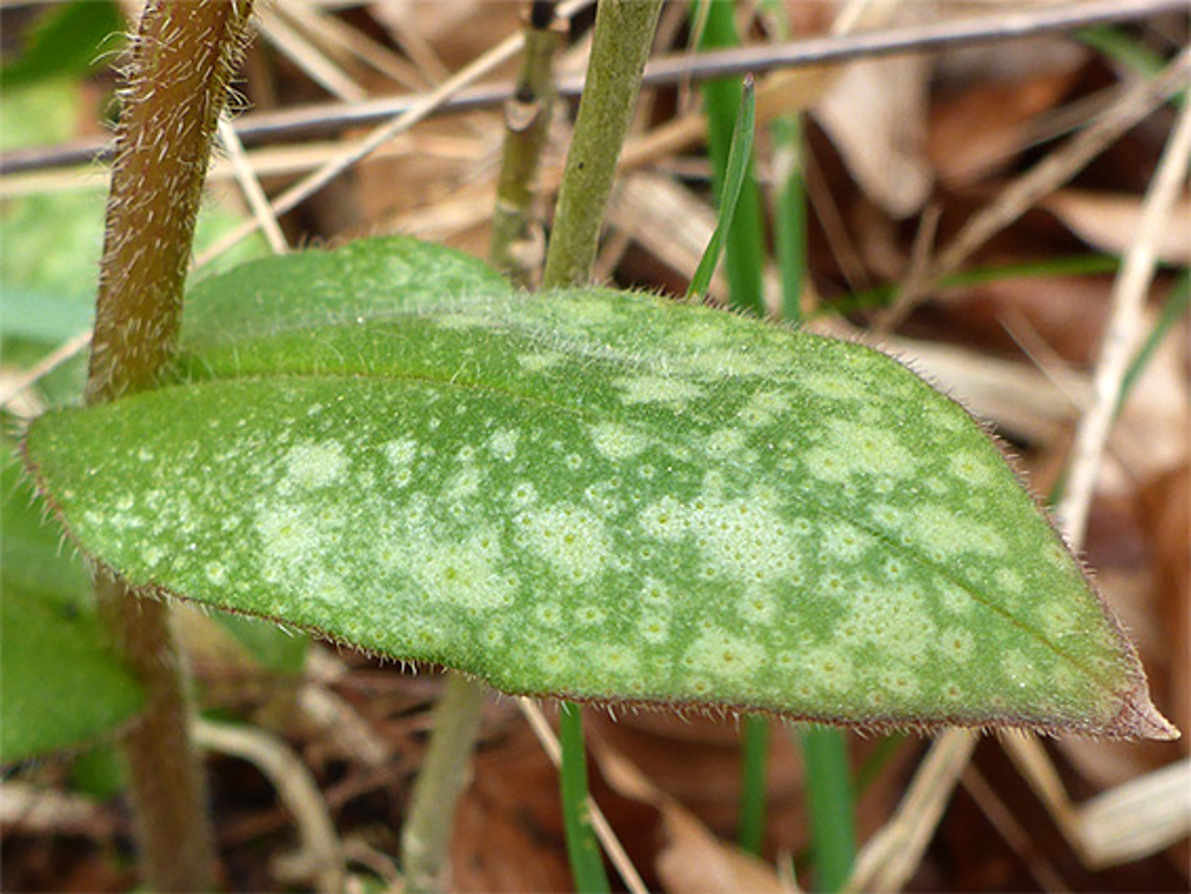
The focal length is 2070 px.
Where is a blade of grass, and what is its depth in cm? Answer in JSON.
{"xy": [981, 278], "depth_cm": 17.6}
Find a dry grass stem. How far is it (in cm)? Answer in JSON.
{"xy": [251, 188], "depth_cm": 14.9}
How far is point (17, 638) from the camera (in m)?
0.128
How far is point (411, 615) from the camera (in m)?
0.096
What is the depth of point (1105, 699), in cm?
9.2
